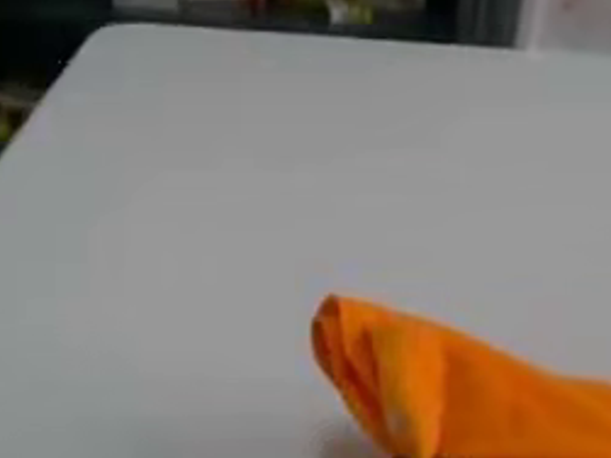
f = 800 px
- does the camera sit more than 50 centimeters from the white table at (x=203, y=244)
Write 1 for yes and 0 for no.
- 0
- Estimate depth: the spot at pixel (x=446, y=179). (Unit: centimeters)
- It's roughly 44.1 centimeters from the lens.
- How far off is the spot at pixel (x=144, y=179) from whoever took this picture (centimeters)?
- 43.4 centimeters.
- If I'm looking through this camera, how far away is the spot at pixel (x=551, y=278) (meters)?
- Around 0.365 meters.
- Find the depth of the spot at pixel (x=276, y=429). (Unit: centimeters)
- I'd estimate 28.4 centimeters.
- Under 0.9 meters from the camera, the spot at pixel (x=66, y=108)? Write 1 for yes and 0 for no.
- 1
